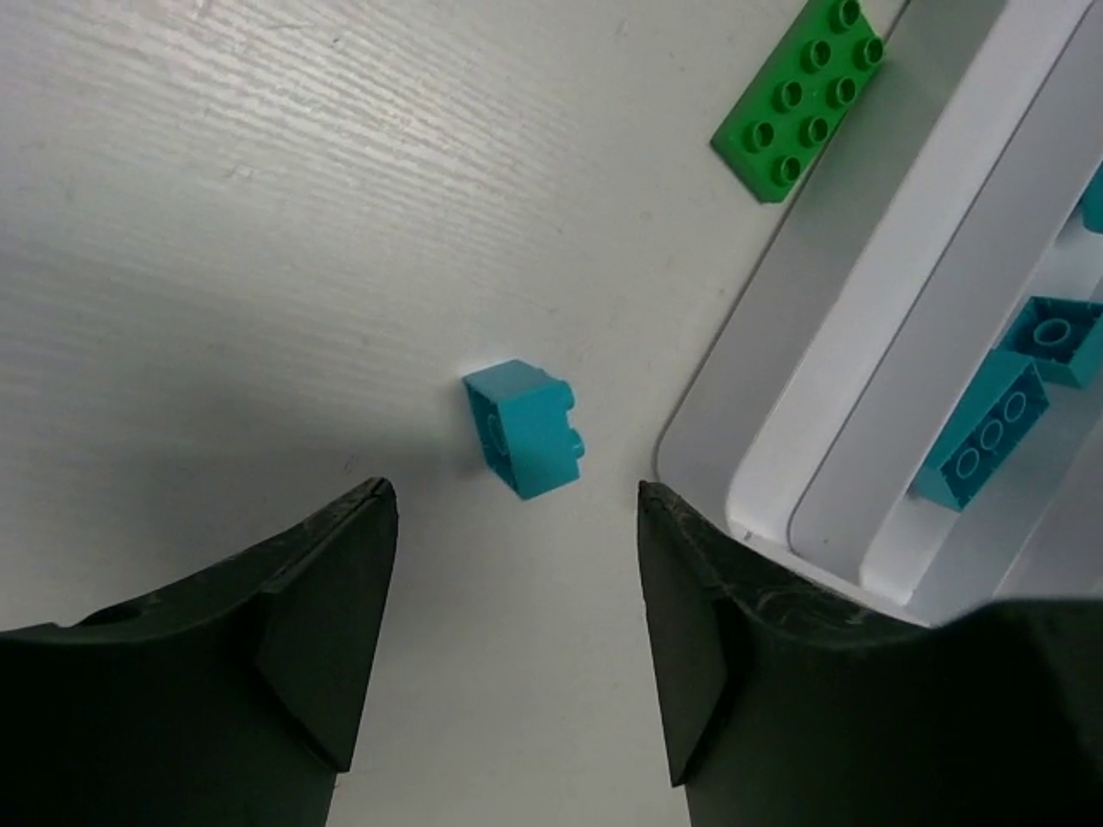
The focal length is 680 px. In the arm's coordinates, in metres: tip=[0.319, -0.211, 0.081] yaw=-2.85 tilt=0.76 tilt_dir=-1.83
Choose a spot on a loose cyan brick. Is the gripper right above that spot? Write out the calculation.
Loose cyan brick: at (526, 433)
Spot straight below the gripper: (425, 423)
Error right in the picture ≈ 0.020 m
Error up in the picture ≈ 0.002 m
Picture right, in the arm's axes = (cos(yaw), sin(yaw)) = (cos(-2.85), sin(-2.85)) = (-0.958, -0.287)
Picture up, in the arm's axes = (-sin(yaw), cos(yaw)) = (0.287, -0.958)
Move = error right × picture right + error up × picture up = 0.020 × (-0.958, -0.287) + 0.002 × (0.287, -0.958) = (-0.019, -0.008) m
Goal = tip + move = (0.319, -0.211) + (-0.019, -0.008) = (0.300, -0.219) m
Distance to move = √((-0.019)² + (-0.008)²) = 0.021 m
Lined up (within 0.02 m)? 0.021 ≥ 0.02, so no
